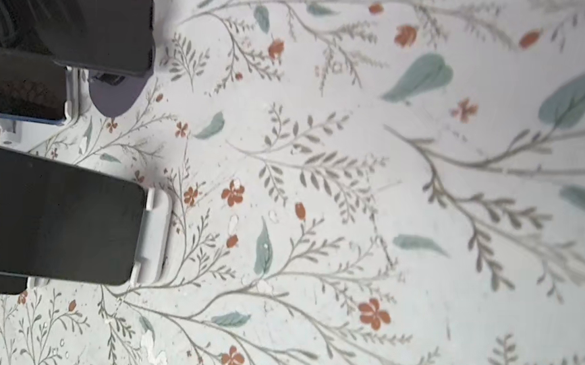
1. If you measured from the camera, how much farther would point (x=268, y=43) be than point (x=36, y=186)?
5.9 centimetres
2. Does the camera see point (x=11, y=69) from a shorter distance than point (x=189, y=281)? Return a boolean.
False
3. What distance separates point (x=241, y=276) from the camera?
28.9 centimetres
